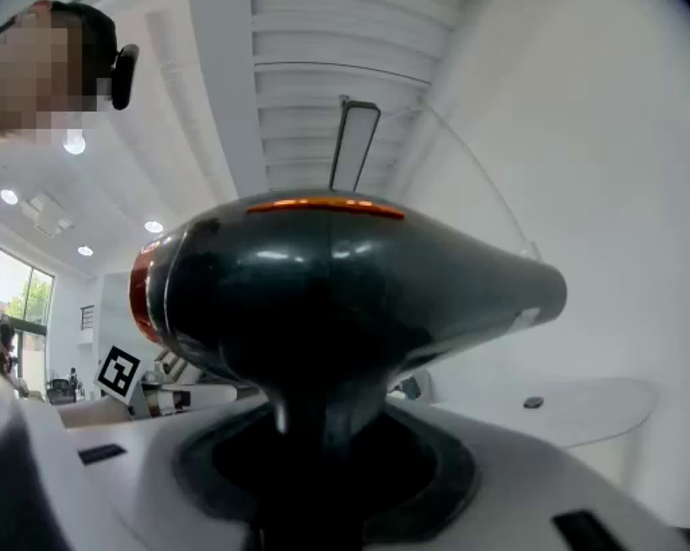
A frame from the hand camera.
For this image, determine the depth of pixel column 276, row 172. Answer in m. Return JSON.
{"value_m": 1.582}
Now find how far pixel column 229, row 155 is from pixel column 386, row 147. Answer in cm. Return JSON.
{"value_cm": 124.0}
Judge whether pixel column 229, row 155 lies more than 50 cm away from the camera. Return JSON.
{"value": true}
